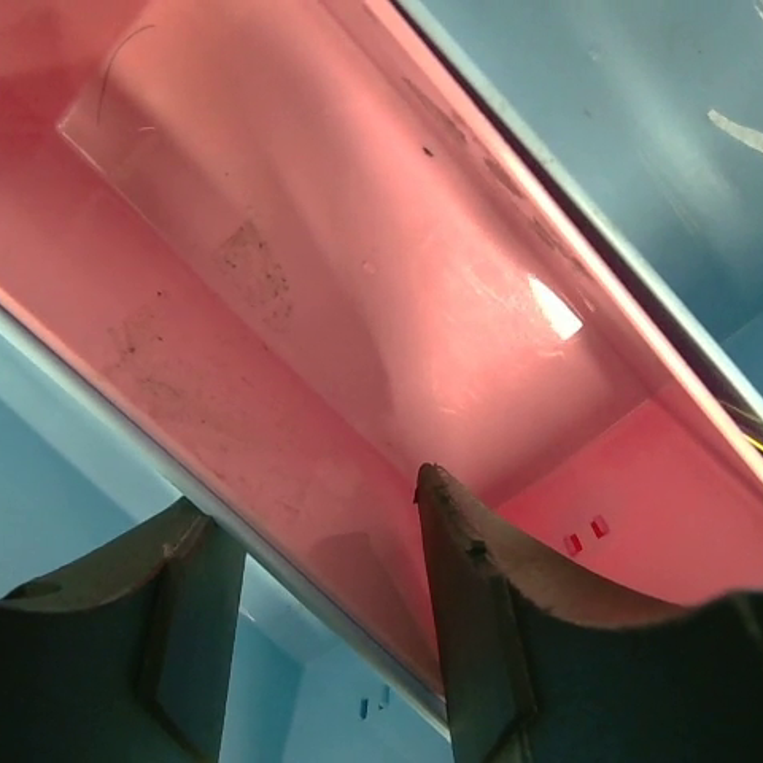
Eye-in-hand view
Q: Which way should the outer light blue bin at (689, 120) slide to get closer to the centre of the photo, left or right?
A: left
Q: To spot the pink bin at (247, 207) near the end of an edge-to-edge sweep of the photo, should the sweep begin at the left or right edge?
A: right
